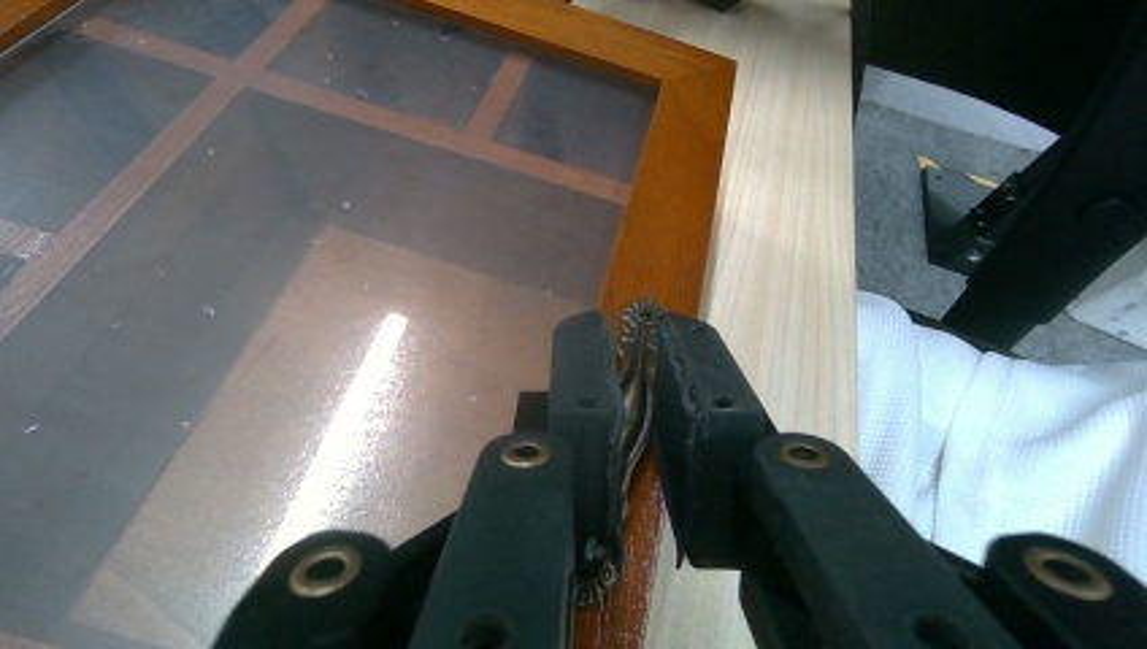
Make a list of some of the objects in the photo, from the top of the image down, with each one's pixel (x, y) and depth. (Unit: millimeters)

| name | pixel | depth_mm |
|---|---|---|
| black metal bracket | [967, 217] | 1352 |
| wooden framed glass panel | [274, 271] | 178 |
| white cloth | [972, 447] | 274 |

